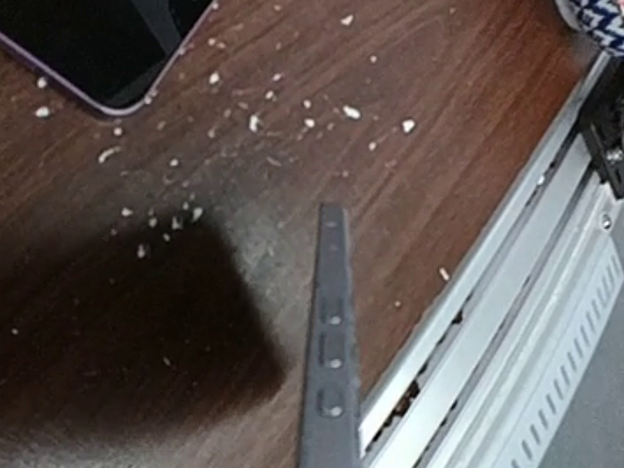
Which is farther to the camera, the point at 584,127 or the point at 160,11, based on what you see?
the point at 584,127

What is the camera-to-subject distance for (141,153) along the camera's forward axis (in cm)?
18.2

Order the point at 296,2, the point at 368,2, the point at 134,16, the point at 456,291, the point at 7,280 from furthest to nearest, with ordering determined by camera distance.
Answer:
the point at 456,291 > the point at 368,2 > the point at 296,2 > the point at 134,16 > the point at 7,280

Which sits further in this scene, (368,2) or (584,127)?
(584,127)

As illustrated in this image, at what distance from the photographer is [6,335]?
0.497ft

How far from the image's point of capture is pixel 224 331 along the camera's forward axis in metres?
0.195

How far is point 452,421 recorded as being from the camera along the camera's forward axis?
263mm

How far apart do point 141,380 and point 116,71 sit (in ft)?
0.315

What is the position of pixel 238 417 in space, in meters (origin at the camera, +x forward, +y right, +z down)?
(0.195, -0.026, 0.062)

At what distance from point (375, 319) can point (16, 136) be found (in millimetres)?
151

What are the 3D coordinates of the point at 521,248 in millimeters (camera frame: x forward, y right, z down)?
(304, 112, 7)

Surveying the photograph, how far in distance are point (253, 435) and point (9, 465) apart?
0.279 feet

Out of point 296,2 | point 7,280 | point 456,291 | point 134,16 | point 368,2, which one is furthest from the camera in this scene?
point 456,291

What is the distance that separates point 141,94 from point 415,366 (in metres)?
0.158

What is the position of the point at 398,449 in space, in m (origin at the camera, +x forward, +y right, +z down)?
(0.239, 0.037, 0.092)

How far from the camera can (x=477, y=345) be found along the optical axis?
10.83 inches

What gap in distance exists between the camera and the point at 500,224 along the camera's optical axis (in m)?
0.294

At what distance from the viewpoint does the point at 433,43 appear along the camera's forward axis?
0.273 m

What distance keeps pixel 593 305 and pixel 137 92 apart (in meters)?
0.305

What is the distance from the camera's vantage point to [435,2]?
27.7 centimetres

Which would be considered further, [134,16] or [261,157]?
[261,157]

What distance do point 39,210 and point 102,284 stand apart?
0.097ft

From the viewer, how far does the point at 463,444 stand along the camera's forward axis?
0.264 m
